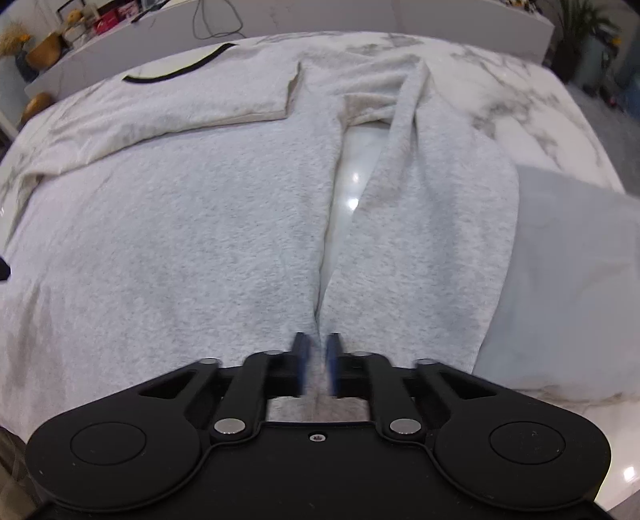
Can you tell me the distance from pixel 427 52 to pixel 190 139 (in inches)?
12.14

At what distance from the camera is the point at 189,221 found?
0.21 metres

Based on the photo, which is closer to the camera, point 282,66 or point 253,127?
point 253,127

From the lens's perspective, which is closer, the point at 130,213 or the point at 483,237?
the point at 483,237

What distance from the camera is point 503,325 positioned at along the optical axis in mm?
136

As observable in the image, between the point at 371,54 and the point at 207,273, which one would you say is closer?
the point at 207,273

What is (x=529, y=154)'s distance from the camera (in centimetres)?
21.7

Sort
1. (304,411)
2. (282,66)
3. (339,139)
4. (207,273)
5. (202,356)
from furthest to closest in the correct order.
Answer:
(282,66) > (339,139) > (207,273) > (202,356) > (304,411)

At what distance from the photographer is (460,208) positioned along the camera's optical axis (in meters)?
0.17

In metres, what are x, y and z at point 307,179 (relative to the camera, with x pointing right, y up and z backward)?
(-0.009, 0.066, -0.213)

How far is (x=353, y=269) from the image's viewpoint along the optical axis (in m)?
0.19

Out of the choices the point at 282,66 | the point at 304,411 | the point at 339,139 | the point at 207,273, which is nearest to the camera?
the point at 304,411

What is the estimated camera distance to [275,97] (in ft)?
0.79

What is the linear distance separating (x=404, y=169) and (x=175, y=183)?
18.8cm

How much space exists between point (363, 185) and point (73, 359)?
10.77 inches

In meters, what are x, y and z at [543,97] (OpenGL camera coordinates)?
(0.291, 0.223, -0.257)

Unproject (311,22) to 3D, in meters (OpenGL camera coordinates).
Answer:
(-0.035, 1.108, -1.005)

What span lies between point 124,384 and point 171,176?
0.573 ft

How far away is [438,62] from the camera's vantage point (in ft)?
0.93

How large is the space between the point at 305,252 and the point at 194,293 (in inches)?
3.11

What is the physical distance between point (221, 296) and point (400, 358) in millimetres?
117

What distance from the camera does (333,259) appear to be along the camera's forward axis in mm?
191

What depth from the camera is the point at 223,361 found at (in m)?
0.17
